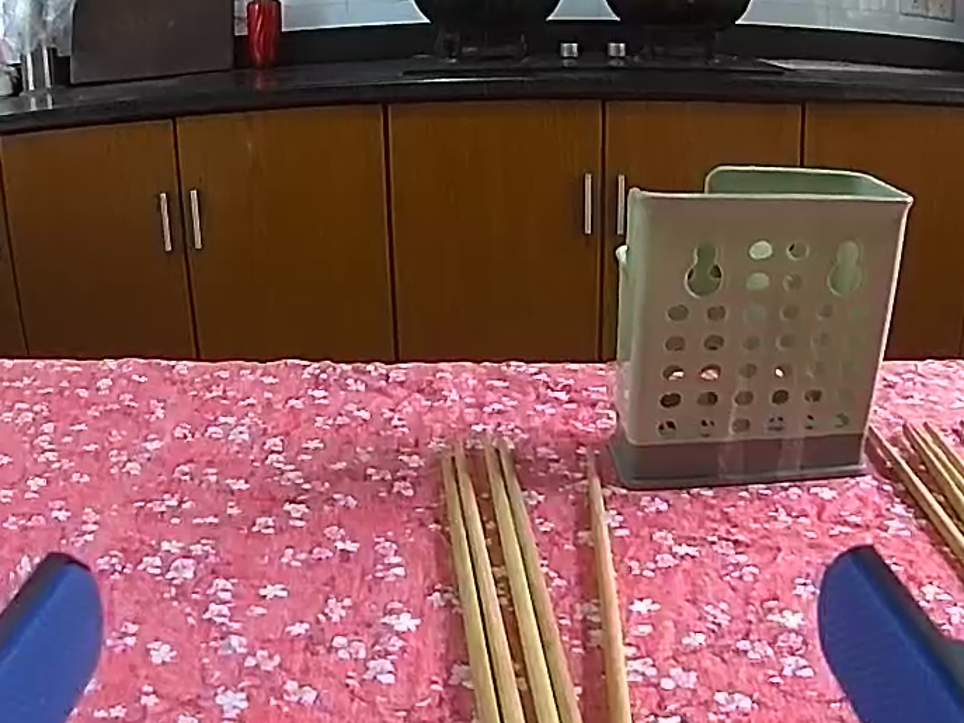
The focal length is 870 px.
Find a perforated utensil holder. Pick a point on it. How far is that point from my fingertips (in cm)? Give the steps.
Where the fingertips would meet: at (464, 548), depth ≈ 13.1 cm
Perforated utensil holder: at (751, 327), depth ≈ 37.9 cm
Ahead = object depth - fingertip depth = 37.9 - 13.1 = 24.8 cm
Right of the fingertips ≈ 13.0 cm
Down from the fingertips ≈ -3.3 cm
Distance = √(ahead² + right² + down²) = √(24.8² + 13.0² + (-3.3)²) = 28.2 cm
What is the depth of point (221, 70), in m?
1.873
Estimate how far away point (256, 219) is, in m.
1.524
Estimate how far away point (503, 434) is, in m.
0.464
